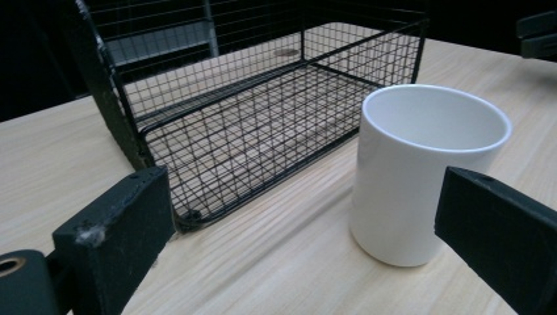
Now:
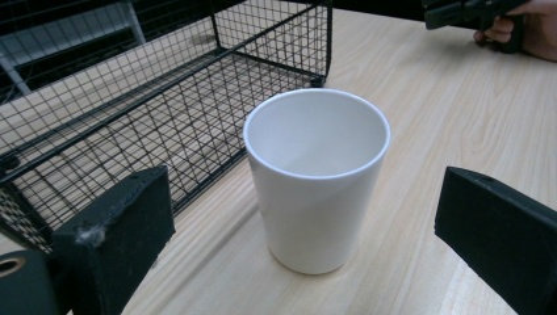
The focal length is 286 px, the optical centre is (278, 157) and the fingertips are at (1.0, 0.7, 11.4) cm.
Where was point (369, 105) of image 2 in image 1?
[484, 102]
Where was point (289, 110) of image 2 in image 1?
[394, 104]
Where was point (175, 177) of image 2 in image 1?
[253, 167]
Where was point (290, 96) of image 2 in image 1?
[395, 90]
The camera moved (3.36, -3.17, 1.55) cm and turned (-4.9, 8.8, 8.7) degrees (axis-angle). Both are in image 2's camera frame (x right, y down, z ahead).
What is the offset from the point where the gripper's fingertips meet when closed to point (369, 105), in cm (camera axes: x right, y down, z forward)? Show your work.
Match in image 1: (484, 102)
Lens distortion: small
With the camera's turn undone = (484, 102) rotated by (4.9, -8.8, -8.7) degrees = (416, 57)
Shift in y = 57 - 105 = -48 px
Pixels from centre = 57 - 157 = -100 px
Depth = (focal length · move down - pixels from centre · move ahead) / shift = (286 · (-3.17) - (-100) · 1.55) / (-48) = (-906.62 - (-155)) / (-48) = -751.62 / (-48) = 15.7 cm
Right of the camera = (x - centre x) · depth / focal length = (369 - 278) · 15.7 / 286 = 5.0 cm
Down from the camera = (y - centre y) · depth / focal length = (105 - 157) · 15.7 / 286 = -2.9 cm
Offset = (right, down, depth) - fingertips = (5.0, -2.9, 15.7) - (1.0, 0.7, 11.4) = (4.0, -3.6, 4.3) cm
Between the fingers? no
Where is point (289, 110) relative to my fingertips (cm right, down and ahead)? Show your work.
Match in image 1: (394, 104)
Lens distortion: small
With the camera's turn undone = (394, 104) rotated by (4.9, -8.8, -8.7) degrees = (337, 68)
Shift in x = 337 - 289 = 48 px
Pixels from centre = 337 - 278 = 59 px
Depth = (focal length · move right - pixels from centre · move ahead) / shift = (286 · 3.36 - 59 · 1.55) / 48 = (960.96 - 91.45) / 48 = 869.51 / 48 = 18.1 cm
Right of the camera = (x - centre x) · depth / focal length = (289 - 278) · 18.1 / 286 = 0.7 cm
Down from the camera = (y - centre y) · depth / focal length = (110 - 157) · 18.1 / 286 = -3.0 cm
Offset = (right, down, depth) - fingertips = (0.7, -3.0, 18.1) - (1.0, 0.7, 11.4) = (-0.3, -3.7, 6.7) cm
Between the fingers? no
